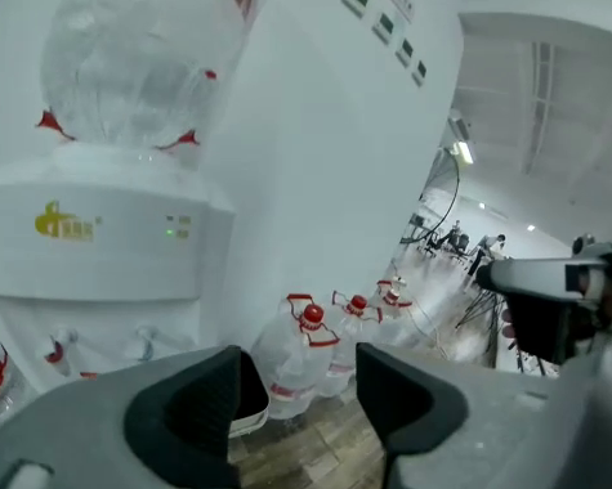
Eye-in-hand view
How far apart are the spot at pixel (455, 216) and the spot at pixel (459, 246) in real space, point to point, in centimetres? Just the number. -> 97
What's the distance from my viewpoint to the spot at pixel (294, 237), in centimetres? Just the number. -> 60
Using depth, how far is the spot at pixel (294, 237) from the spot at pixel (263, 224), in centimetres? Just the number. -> 12
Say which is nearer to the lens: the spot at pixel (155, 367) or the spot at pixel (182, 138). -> spot at pixel (155, 367)
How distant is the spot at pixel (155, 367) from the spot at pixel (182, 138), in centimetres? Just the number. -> 27
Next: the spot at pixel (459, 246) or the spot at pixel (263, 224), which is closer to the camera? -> spot at pixel (263, 224)
